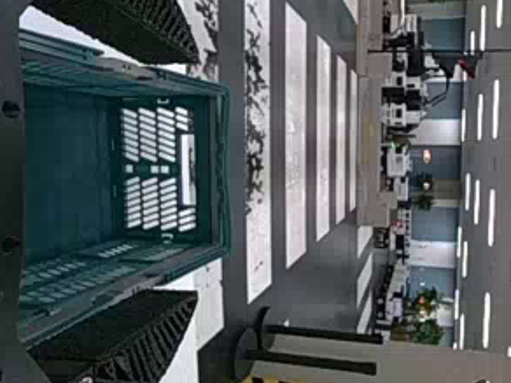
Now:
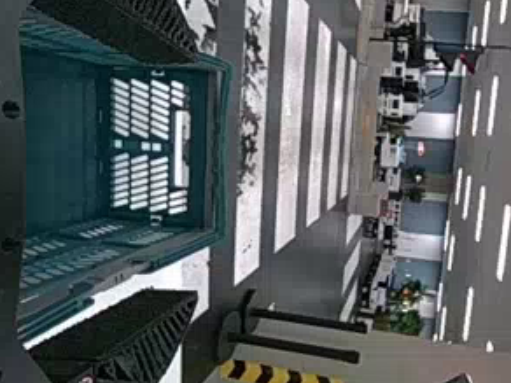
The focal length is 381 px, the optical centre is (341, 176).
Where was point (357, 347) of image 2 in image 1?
[374, 358]
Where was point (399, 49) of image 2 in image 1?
[399, 59]
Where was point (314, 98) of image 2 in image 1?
[316, 113]
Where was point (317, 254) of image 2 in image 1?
[329, 268]
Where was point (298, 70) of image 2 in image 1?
[299, 87]
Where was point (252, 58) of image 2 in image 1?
[254, 78]
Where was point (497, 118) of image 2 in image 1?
[501, 121]
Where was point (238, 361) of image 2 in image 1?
[256, 378]
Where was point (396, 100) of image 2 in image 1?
[399, 109]
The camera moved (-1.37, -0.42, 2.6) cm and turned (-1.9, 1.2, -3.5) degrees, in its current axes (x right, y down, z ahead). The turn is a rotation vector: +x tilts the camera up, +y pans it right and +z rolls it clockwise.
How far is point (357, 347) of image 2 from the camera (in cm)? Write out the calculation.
Match in image 1: (374, 358)
Lens distortion: small
Corrected for the turn = (374, 358) rotated by (1.9, -1.2, 3.5) degrees = (355, 344)
Parallax in y = 344 − 347 = -3 px, too small to triangulate
Depth ≈ 284.6 cm
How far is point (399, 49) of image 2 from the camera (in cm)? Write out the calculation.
Match in image 1: (399, 59)
Lens distortion: small
Corrected for the turn = (399, 59) rotated by (1.9, -1.2, 3.5) degrees = (399, 49)
Parallax in x = 399 − 399 = 0 px, too small to triangulate
Depth ≈ 875.8 cm
